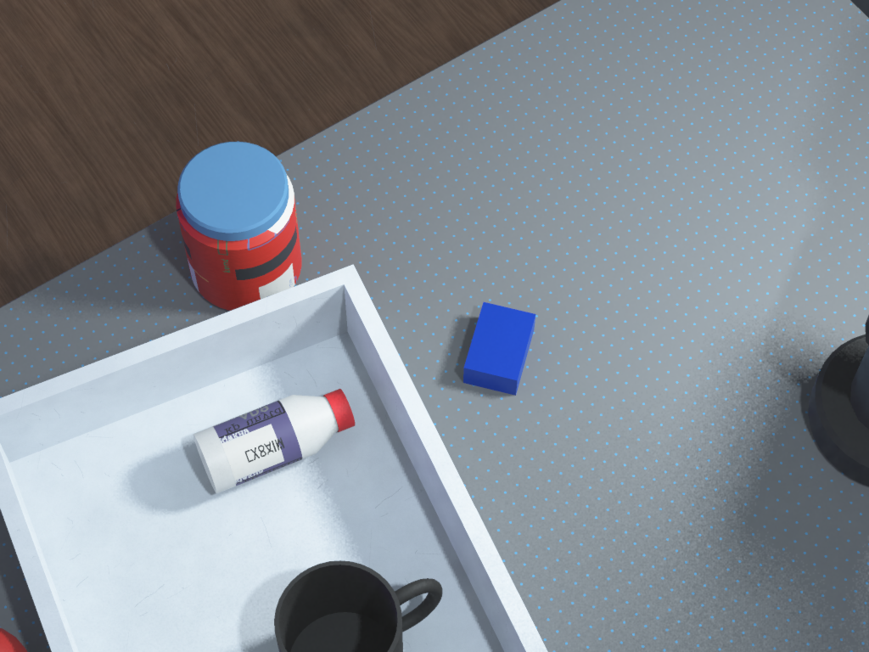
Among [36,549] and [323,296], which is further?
[323,296]

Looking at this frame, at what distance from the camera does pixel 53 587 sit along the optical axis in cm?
123.9

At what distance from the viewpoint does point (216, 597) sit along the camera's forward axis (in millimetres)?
1259

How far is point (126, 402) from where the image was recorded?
1311 millimetres

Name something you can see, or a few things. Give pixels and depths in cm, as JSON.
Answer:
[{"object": "block", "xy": [499, 348], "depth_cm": 133.6}, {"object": "jar", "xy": [238, 224], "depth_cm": 128.0}]

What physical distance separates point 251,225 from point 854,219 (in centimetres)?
49.5

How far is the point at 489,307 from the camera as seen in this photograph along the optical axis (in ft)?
4.44

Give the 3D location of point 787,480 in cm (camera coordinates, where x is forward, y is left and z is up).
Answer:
(131.0, -26.4, -11.5)

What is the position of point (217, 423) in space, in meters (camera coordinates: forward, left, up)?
(1.328, 0.164, -0.073)

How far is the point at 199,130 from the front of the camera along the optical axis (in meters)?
2.57

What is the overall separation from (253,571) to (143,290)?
0.26 metres

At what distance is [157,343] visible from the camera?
127.9cm

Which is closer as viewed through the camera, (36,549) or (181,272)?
(36,549)

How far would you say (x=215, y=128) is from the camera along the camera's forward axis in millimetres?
2571

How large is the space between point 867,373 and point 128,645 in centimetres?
56.0

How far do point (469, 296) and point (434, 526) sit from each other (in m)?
0.20

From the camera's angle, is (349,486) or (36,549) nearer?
(36,549)

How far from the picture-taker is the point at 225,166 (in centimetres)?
130.5
